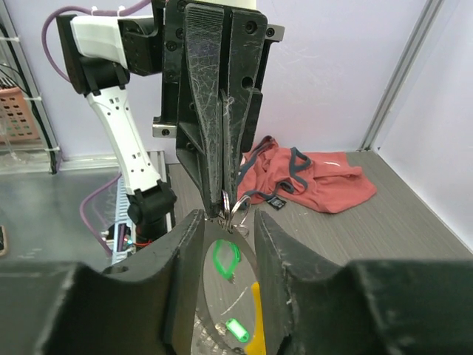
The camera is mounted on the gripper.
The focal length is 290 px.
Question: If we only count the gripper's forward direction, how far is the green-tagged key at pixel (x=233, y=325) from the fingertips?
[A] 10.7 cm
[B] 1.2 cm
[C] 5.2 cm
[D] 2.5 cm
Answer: C

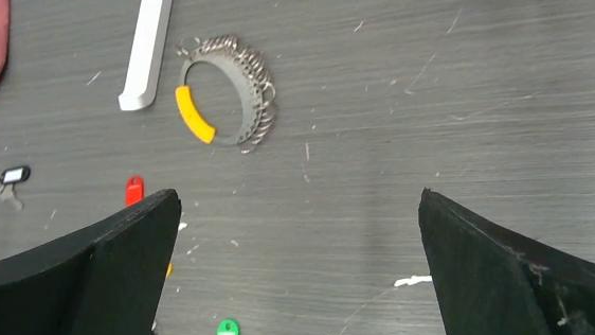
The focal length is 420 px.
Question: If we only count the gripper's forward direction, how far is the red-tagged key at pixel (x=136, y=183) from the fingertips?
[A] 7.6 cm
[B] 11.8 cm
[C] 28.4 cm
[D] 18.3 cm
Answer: D

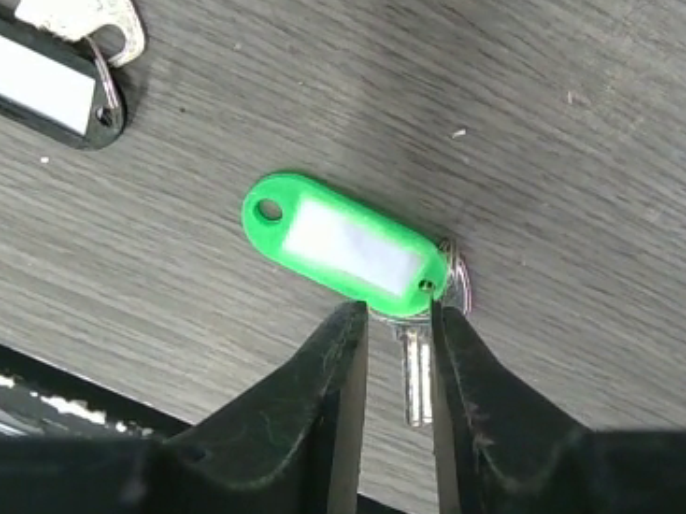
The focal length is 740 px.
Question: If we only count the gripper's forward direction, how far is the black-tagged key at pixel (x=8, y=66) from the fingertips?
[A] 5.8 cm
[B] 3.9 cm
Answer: B

